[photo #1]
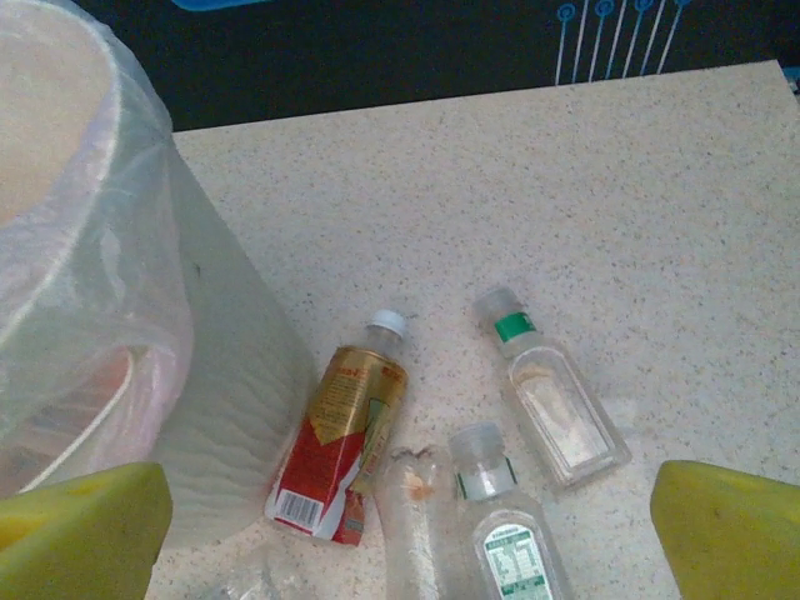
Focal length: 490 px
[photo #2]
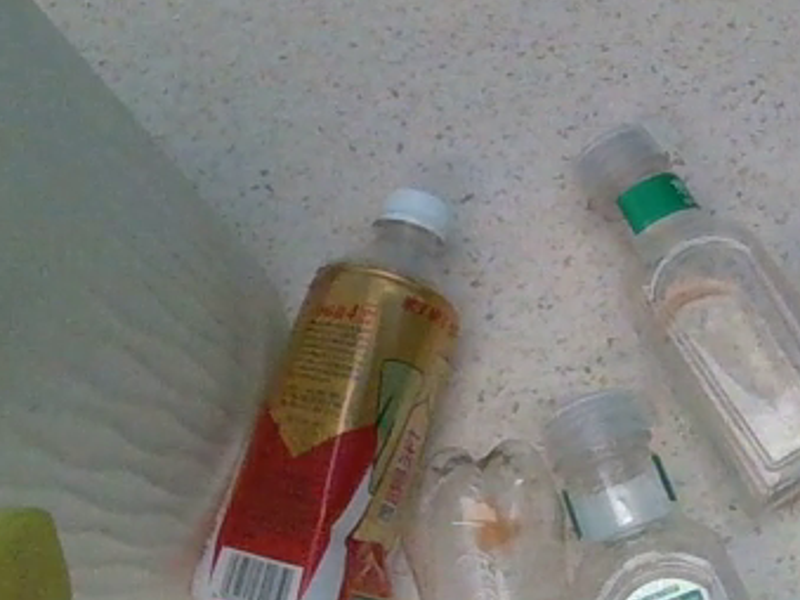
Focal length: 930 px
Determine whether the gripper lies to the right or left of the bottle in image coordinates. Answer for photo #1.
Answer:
left
